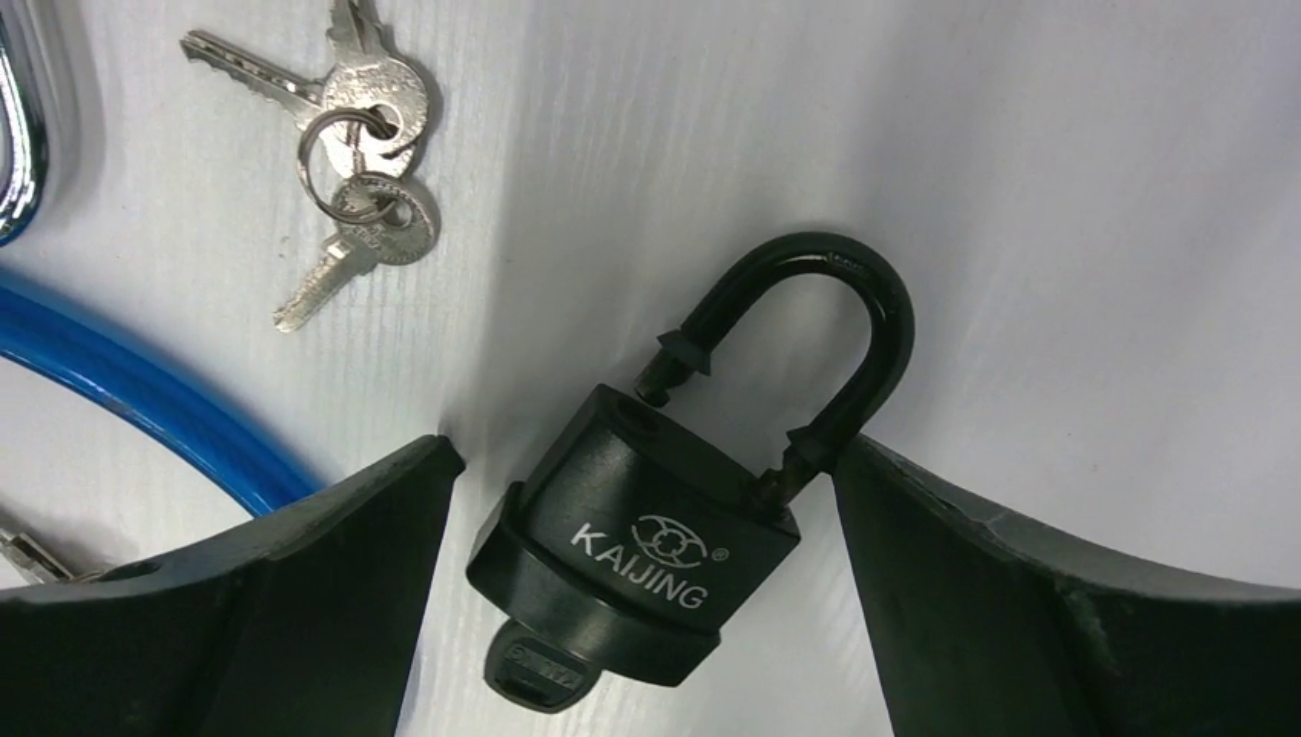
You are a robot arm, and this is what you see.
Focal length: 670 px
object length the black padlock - 13 cm.
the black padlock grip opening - 5 cm.
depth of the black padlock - 13 cm.
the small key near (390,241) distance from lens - 13 cm.
